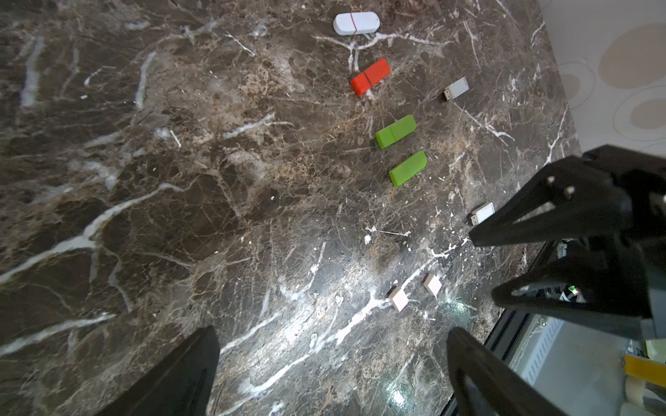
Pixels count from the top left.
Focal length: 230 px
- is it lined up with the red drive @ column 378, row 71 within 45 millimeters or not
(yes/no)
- no
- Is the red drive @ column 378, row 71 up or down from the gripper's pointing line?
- up
